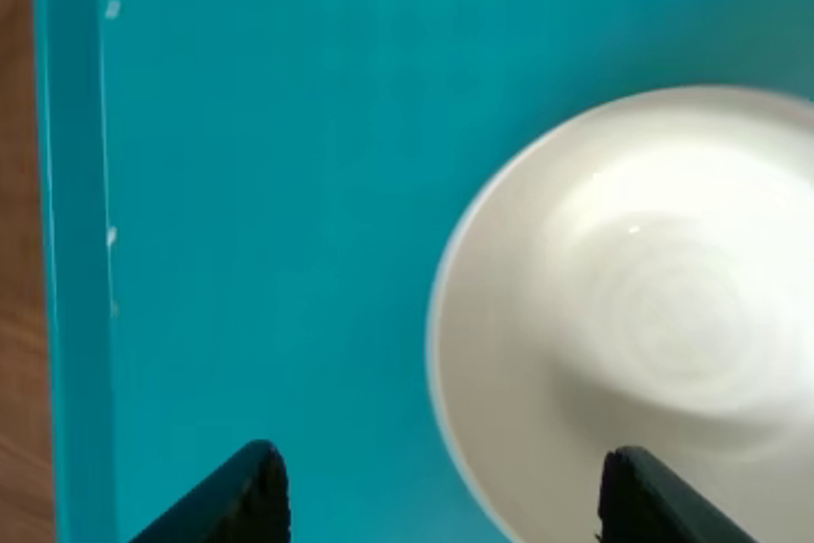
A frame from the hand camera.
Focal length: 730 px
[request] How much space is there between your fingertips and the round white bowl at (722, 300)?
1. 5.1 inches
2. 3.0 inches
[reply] 1.
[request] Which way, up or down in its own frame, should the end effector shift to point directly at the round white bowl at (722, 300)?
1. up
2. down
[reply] 2.
